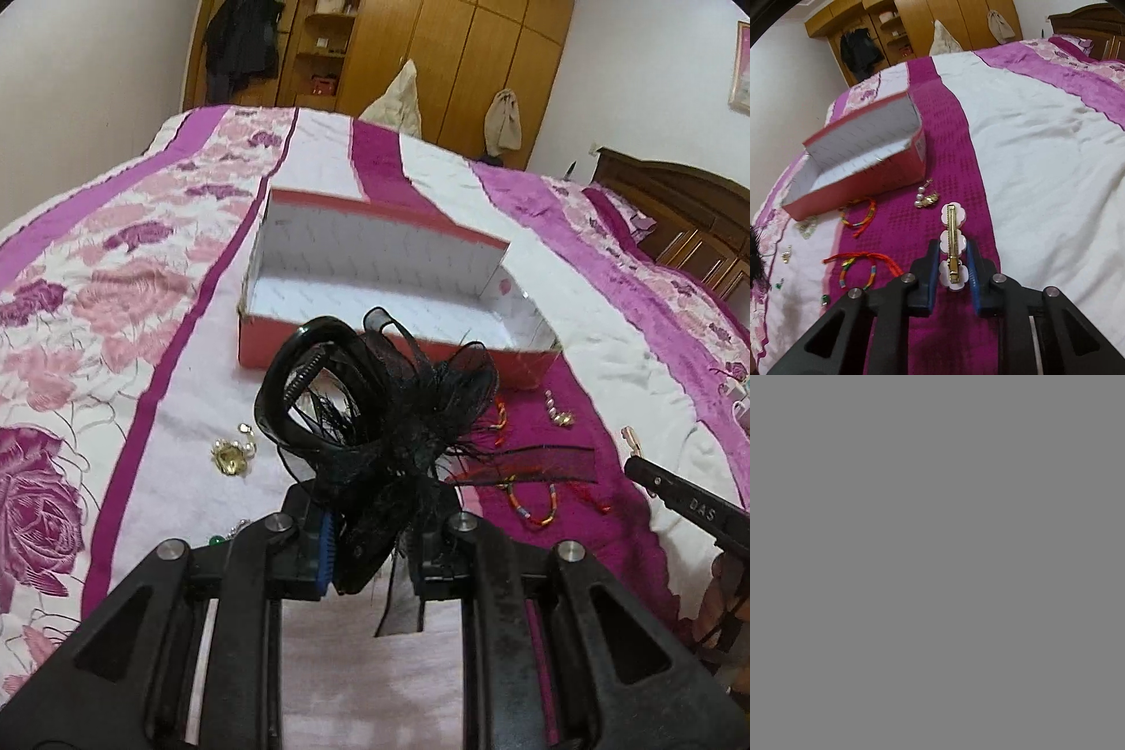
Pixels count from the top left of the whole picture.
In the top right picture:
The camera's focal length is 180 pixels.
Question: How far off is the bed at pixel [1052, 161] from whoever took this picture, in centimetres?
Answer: That's 16.6 cm.

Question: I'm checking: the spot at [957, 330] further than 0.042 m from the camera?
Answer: Yes.

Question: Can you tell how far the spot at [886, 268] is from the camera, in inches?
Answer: The depth is 5.6 in.

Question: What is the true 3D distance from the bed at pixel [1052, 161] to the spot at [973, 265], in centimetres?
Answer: Around 15.3 cm.

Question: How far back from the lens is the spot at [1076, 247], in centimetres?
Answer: Roughly 9.6 cm.

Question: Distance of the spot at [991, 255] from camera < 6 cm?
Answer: No.

